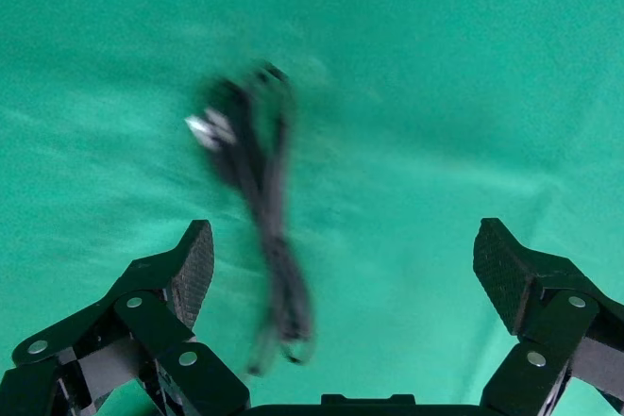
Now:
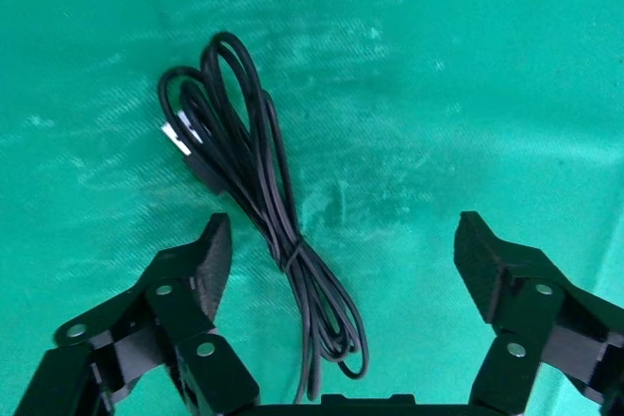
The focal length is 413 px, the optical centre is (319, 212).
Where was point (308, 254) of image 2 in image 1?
moved
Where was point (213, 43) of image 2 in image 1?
moved
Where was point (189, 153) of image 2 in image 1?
moved
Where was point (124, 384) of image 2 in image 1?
on the gripper
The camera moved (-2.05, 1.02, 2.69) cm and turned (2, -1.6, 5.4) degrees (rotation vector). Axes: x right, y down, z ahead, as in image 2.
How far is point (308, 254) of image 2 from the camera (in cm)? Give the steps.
In image 1: it moved, so can't triangulate
Estimated depth ≈ 16.4 cm
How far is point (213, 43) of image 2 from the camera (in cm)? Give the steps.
In image 1: it moved, so can't triangulate
Estimated depth ≈ 13.7 cm
